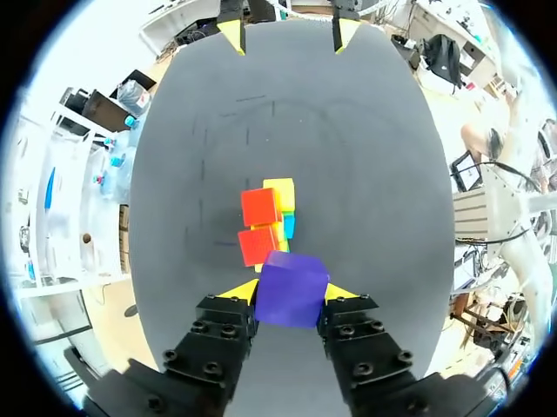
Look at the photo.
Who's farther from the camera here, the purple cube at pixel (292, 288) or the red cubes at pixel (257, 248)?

The red cubes

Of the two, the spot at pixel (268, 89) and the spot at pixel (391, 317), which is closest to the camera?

The spot at pixel (391, 317)

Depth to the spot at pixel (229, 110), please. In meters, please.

0.300 m

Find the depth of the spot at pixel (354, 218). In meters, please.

0.262 m

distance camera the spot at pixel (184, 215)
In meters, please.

0.287 m

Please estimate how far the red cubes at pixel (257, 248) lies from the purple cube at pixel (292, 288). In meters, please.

0.081 m

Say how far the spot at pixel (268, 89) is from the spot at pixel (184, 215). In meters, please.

0.283 m

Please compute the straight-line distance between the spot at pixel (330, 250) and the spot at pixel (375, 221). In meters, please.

0.084 m

